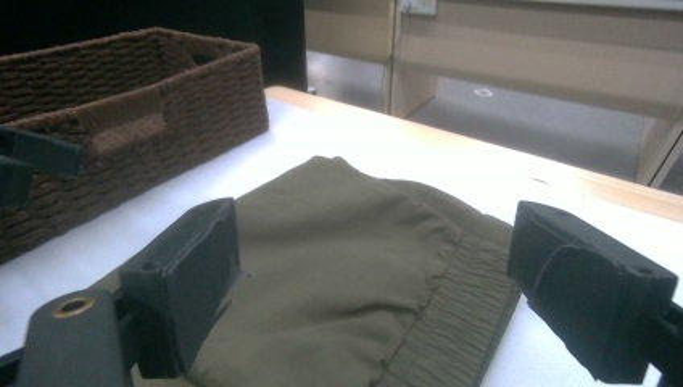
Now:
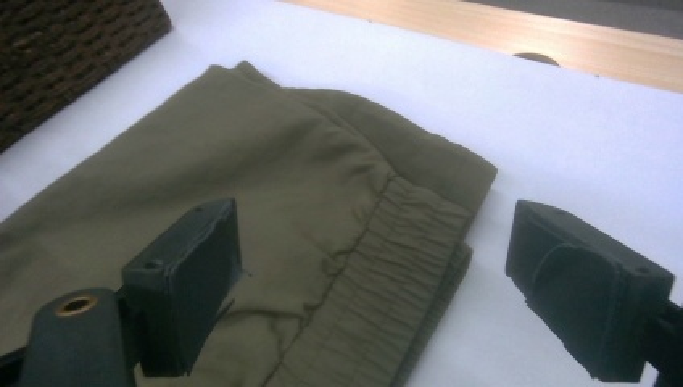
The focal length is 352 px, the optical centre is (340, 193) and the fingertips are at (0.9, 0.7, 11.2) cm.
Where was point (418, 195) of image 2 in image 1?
[484, 244]
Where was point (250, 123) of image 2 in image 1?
[356, 193]
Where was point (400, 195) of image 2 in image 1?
[472, 244]
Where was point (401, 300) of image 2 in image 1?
[482, 308]
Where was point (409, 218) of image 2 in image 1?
[481, 258]
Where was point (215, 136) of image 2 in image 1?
[329, 199]
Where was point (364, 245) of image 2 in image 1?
[451, 274]
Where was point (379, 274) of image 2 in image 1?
[464, 292]
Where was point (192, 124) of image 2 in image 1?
[309, 190]
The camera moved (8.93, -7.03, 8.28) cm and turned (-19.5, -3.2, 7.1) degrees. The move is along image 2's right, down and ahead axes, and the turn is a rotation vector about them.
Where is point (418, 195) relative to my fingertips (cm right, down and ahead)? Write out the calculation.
Match in image 1: (484, 244)
Lens distortion: small
With the camera's turn undone = (484, 244) rotated by (19.5, 3.2, -7.1) degrees = (508, 102)
Shift in y = 102 - 195 = -93 px
Pixels from centre = 102 - 193 = -91 px
Depth = (focal length × move down - pixels from centre × move ahead) / shift = (352 × (-7.03) - (-91) × 8.28) / (-93) = (-2474.56 - (-753.48)) / (-93) = -1721.08 / (-93) = 18.5 cm
Right of the camera = (x - centre x) × depth / focal length = (418 - 340) × 18.5 / 352 = 4.1 cm
Down from the camera = (y - centre y) × depth / focal length = (195 - 193) × 18.5 / 352 = 0.1 cm
From the fingertips = (right, down, depth) - fingertips = (4.1, 0.1, 18.5) - (0.9, 0.7, 11.2) = (3.2, -0.6, 7.3) cm
Between the fingers? no
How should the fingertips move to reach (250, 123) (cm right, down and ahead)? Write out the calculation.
Match in image 1: (356, 193)
Lens distortion: small
With the camera's turn undone = (356, 193) rotated by (19.5, 3.2, -7.1) degrees = (370, 65)
Shift in x = 370 - 250 = 120 px
Pixels from centre = 370 - 340 = 30 px
Depth = (focal length × move right - pixels from centre × move ahead) / shift = (352 × 8.93 - 30 × 8.28) / 120 = (3143.36 - 248.4) / 120 = 2894.96 / 120 = 24.1 cm
Right of the camera = (x - centre x) × depth / focal length = (250 - 340) × 24.1 / 352 = -6.2 cm
Down from the camera = (y - centre y) × depth / focal length = (123 - 193) × 24.1 / 352 = -4.8 cm
From the fingertips = (right, down, depth) - fingertips = (-6.2, -4.8, 24.1) - (0.9, 0.7, 11.2) = (-7.1, -5.5, 12.9) cm
Between the fingers? no
